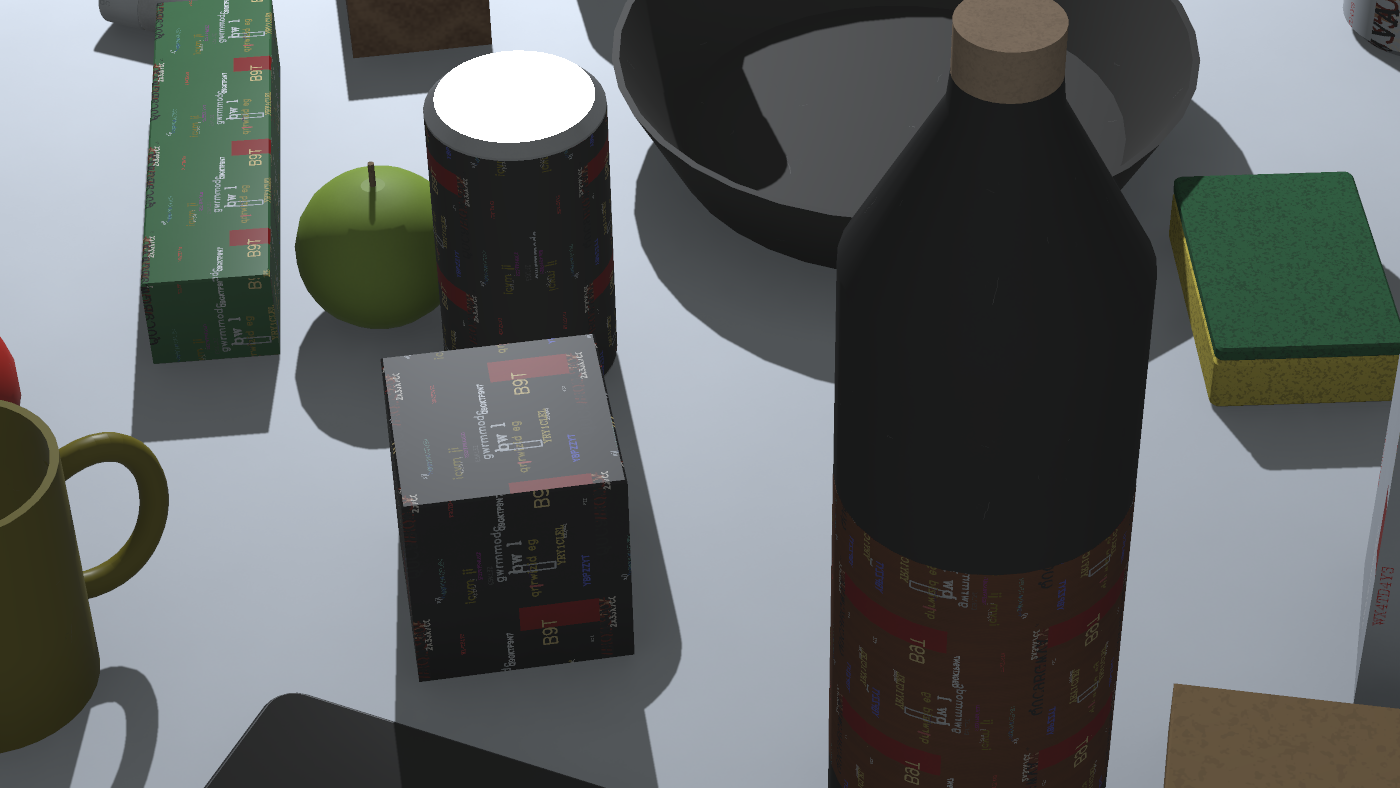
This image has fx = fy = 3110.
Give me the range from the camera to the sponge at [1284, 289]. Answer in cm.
~117.1 cm.
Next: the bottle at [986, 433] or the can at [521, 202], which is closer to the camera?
The bottle.
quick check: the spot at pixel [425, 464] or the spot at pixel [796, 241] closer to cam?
The spot at pixel [425, 464].
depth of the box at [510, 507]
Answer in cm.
~101.5 cm.
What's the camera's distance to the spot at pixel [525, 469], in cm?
~102.1 cm.
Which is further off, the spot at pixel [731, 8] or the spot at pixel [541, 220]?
The spot at pixel [731, 8].
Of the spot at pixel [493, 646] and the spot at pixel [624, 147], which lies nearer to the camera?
The spot at pixel [493, 646].
